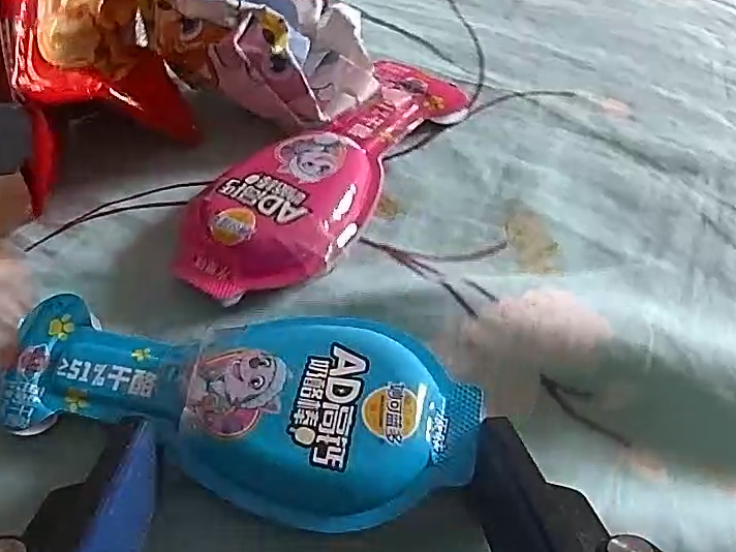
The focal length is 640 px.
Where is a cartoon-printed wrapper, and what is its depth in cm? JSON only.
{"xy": [316, 424], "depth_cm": 10.6}
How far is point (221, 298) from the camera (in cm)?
14.4
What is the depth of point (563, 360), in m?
0.129
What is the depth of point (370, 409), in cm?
10.7
